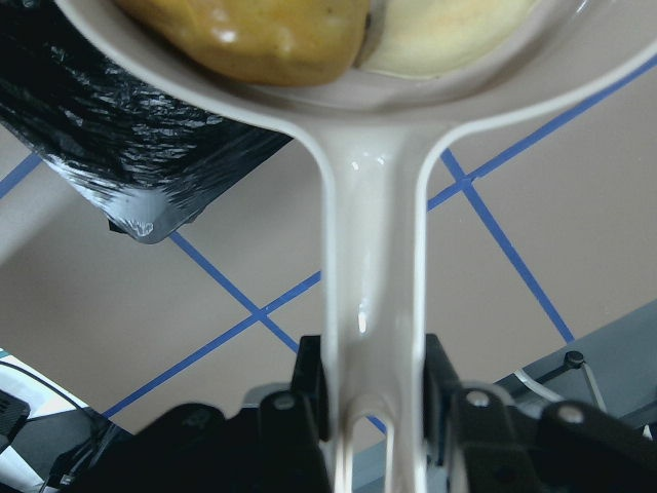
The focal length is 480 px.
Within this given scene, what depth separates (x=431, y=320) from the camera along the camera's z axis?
50.0 centimetres

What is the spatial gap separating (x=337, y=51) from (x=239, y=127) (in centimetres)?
14.8

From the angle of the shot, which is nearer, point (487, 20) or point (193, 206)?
point (487, 20)

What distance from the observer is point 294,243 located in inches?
17.63

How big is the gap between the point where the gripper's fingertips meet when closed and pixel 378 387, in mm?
13

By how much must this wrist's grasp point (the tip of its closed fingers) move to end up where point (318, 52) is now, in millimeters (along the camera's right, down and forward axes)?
(-18, -103, 0)

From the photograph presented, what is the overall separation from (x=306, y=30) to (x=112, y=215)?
21.6cm

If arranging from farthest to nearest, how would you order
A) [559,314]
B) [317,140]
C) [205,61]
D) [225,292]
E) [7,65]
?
[559,314], [225,292], [7,65], [205,61], [317,140]

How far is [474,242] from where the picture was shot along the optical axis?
45.8cm

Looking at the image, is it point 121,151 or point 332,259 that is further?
point 121,151

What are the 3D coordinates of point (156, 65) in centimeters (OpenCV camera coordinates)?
(-5.7, -5.7, 15.2)

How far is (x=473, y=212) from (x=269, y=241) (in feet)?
0.624

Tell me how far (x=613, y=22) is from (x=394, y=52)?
0.078 meters

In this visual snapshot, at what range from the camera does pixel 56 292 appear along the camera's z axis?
46.3cm

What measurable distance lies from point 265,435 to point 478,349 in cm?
46.8

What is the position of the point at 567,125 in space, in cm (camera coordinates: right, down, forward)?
(19.5, -10.1, 40.5)

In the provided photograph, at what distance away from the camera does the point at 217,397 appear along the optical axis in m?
0.541

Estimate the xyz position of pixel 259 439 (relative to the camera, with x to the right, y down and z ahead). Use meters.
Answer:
(-0.015, 0.038, 0.094)

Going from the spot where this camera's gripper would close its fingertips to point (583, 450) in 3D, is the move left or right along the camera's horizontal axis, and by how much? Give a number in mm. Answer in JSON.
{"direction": "right", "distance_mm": 39}

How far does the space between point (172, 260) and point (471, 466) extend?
411 millimetres

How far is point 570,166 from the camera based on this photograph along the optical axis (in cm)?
42.4

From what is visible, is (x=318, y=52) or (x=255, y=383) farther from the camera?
(x=255, y=383)

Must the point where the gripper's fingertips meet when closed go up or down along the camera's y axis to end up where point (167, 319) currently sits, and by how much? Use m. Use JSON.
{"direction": "down", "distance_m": 0.037}

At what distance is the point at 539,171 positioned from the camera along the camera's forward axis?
424mm

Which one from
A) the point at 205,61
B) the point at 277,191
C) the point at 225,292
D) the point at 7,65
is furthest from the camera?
the point at 225,292

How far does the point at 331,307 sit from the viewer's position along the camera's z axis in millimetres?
142

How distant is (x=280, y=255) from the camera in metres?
0.454
